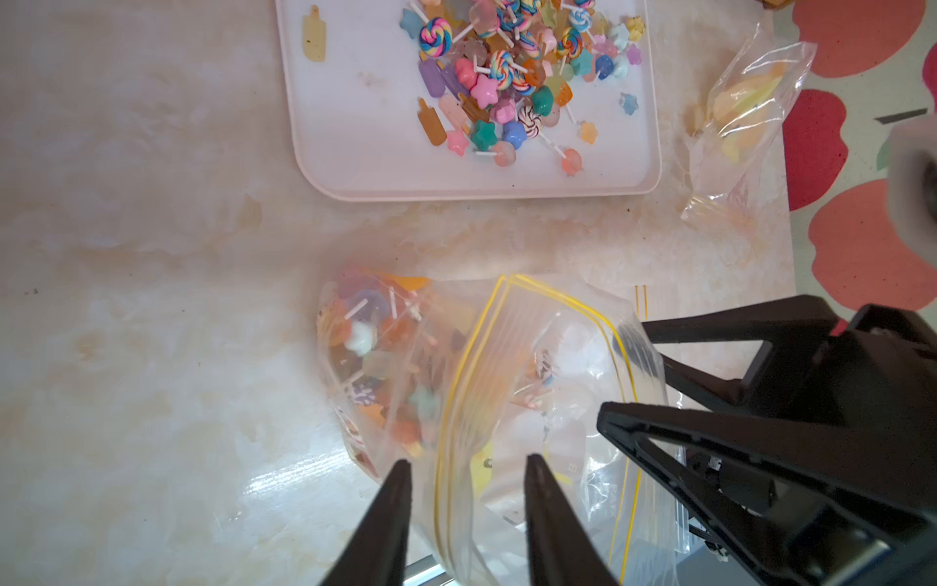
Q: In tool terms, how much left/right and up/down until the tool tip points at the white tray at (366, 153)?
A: Aligning the claw with the white tray in the tool frame takes 7.5 cm left and 6.0 cm up.
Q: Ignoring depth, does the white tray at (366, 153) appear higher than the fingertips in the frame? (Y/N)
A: Y.
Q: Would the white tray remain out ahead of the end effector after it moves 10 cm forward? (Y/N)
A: Y
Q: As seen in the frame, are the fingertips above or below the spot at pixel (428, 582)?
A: The fingertips appear above the spot at pixel (428, 582) in the frame.
